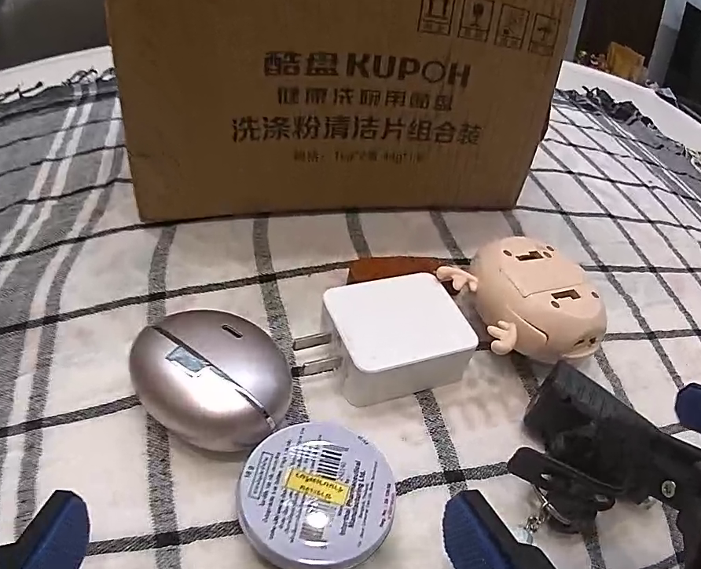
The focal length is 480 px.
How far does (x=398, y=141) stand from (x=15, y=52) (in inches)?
24.81

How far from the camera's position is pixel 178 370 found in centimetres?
14.8

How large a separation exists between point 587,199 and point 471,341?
233 mm

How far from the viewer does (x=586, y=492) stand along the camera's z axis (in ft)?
0.478

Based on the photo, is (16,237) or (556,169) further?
(556,169)

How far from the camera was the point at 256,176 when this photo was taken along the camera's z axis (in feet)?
0.791

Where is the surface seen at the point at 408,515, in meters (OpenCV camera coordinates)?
(0.022, 0.077, 0.150)

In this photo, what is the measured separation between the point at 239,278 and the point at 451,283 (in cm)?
9.8

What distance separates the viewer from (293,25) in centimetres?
19.0

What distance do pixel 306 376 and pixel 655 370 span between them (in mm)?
188

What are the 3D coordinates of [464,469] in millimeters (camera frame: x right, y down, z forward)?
(44, 66, 166)

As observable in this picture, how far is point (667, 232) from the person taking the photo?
1.119ft

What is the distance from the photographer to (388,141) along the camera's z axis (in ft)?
0.804

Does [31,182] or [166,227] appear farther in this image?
[31,182]

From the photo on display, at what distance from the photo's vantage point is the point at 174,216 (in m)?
0.244

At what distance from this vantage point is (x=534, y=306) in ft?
0.611

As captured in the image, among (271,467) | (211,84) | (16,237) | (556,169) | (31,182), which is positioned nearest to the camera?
(271,467)

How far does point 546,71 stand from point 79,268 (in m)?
0.268

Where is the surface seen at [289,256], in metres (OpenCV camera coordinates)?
(-0.030, -0.014, 0.241)

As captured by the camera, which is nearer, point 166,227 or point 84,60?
point 166,227

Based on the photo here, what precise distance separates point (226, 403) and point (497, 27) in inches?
8.36

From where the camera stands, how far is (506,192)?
29.0 centimetres

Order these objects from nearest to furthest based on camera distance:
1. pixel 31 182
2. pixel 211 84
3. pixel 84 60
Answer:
pixel 211 84 < pixel 31 182 < pixel 84 60
